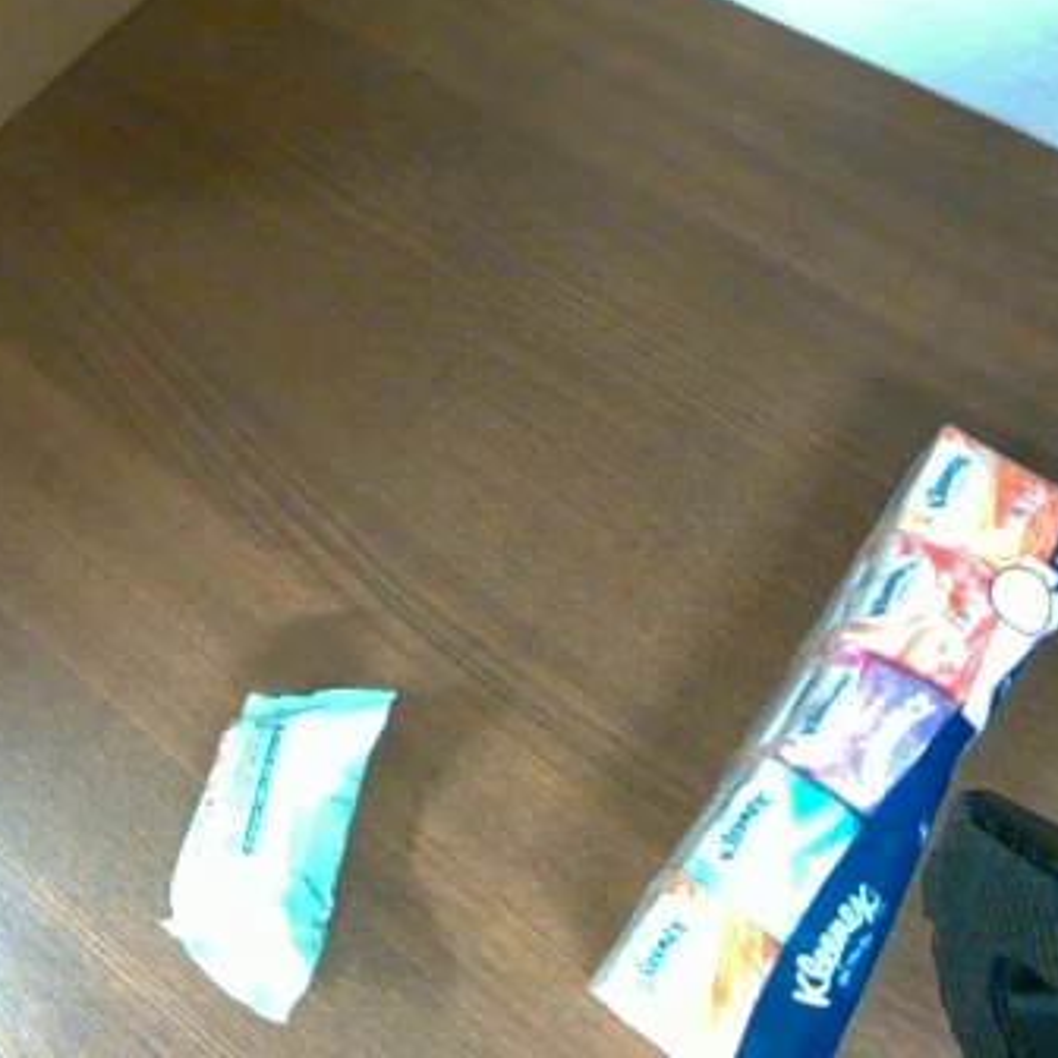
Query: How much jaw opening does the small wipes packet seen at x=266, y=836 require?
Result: Close to 2.3 in.
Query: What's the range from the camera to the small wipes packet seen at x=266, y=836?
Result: Depth: 15.2 in.
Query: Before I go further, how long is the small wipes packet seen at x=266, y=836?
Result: Roughly 4.4 in at its longest.
